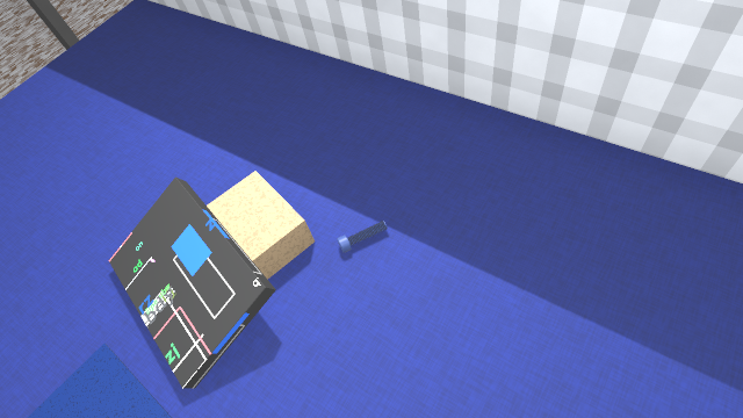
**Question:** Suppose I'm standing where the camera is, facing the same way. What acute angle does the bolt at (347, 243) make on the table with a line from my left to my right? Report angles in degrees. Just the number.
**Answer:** 24

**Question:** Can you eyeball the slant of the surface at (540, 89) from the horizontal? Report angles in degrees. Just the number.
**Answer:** 90

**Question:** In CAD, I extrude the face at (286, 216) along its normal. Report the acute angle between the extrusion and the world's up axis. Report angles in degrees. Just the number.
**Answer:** 0

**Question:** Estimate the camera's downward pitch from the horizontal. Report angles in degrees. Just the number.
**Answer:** 55

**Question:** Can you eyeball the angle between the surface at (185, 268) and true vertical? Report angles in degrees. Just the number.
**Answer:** 68

